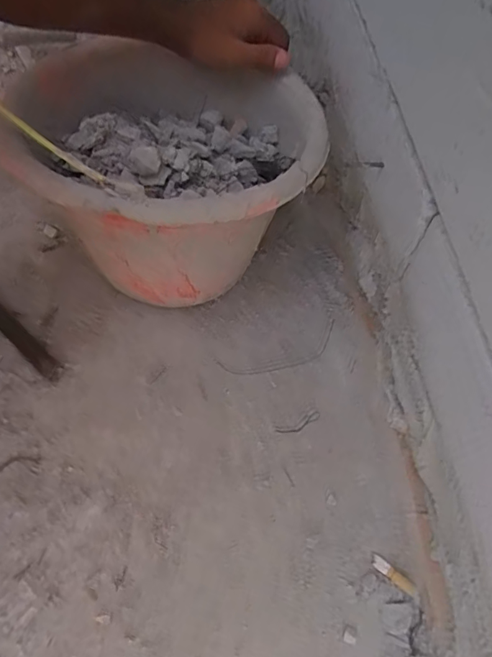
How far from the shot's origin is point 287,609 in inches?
17.19

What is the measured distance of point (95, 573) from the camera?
439mm

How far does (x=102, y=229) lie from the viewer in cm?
44.2

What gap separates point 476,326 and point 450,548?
0.182 m

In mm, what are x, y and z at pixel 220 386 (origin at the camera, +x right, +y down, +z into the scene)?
(-29, 62, 534)

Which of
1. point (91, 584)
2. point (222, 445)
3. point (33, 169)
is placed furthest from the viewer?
point (222, 445)

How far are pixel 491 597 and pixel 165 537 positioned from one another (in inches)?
10.54

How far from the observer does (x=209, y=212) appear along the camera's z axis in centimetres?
38.2

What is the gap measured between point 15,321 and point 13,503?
19.7 cm

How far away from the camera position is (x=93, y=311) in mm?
568

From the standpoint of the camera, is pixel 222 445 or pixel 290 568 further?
pixel 222 445

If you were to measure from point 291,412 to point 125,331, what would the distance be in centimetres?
20.9

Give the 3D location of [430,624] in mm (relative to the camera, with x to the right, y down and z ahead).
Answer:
(155, 250, 424)

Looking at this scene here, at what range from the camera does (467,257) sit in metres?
0.324

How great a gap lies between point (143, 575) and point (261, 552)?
0.354ft

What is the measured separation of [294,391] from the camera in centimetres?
53.7

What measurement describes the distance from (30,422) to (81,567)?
153 mm

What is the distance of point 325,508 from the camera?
0.475 metres

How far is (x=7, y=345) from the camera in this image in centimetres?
53.9

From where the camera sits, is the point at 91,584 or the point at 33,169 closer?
the point at 33,169

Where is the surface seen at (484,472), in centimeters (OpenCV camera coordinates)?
(15.6, 9.3, 32.7)

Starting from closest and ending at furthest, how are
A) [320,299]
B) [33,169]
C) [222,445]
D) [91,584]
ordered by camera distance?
1. [33,169]
2. [91,584]
3. [222,445]
4. [320,299]

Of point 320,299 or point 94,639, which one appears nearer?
point 94,639
